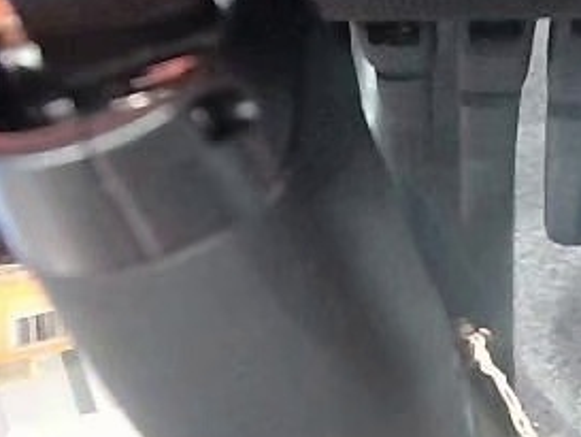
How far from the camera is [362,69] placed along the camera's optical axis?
12.6cm

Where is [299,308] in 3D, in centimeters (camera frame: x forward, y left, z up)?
(6.7, -0.1, -0.9)

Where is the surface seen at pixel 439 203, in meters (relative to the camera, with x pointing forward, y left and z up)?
(0.180, -0.043, 0.004)

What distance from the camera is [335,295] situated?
0.224 ft

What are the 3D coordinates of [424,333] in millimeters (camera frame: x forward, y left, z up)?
(78, -16, -14)

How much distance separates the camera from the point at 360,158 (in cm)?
6.9

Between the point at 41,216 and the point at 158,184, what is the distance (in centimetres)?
1.1

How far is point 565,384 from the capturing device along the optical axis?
0.558m

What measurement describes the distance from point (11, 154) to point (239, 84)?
1.9 centimetres

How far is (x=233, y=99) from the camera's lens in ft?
0.190

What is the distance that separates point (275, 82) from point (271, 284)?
20mm

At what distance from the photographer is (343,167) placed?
0.067 metres

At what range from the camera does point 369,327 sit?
2.81 inches

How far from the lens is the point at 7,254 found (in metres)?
0.577

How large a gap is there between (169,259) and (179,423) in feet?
0.075

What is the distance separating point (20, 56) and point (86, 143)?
11 millimetres

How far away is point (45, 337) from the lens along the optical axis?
0.530 metres
